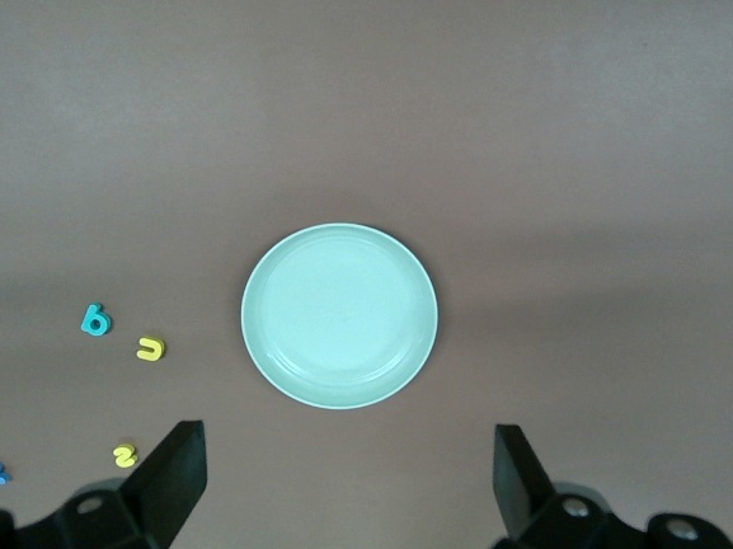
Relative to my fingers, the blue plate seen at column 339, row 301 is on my left.
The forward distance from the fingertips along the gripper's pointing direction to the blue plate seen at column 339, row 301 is 353mm.
